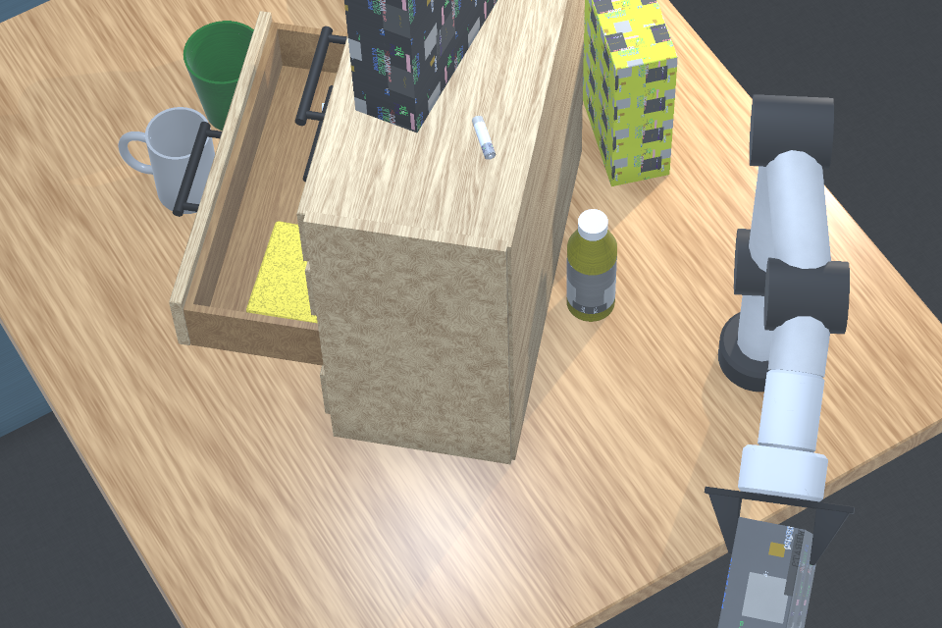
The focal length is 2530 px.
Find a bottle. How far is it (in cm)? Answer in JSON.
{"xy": [591, 268], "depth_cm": 255.4}
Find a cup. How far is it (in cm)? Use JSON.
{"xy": [217, 65], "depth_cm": 278.0}
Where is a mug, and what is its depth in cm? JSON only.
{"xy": [172, 153], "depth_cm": 273.7}
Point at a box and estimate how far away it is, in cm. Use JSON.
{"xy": [629, 87], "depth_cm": 259.1}
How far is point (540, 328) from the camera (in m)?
2.598
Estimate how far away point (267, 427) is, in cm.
257.8
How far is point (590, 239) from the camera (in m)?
2.531
